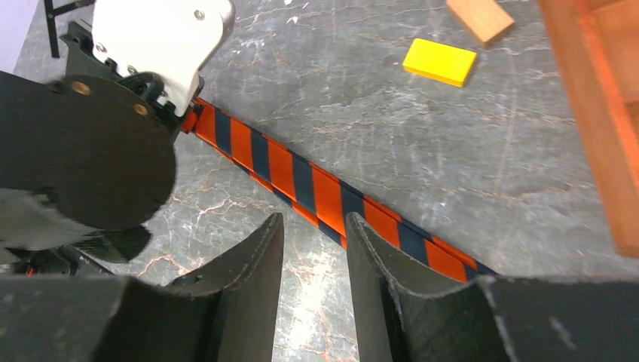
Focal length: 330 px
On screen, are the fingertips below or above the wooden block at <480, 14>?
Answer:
Below.
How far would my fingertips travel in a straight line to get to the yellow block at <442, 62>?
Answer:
185 millimeters.
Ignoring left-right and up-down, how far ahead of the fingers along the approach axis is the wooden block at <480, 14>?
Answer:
178 millimeters.
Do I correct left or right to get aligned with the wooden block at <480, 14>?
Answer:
Right.
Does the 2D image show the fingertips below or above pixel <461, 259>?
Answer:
Above.
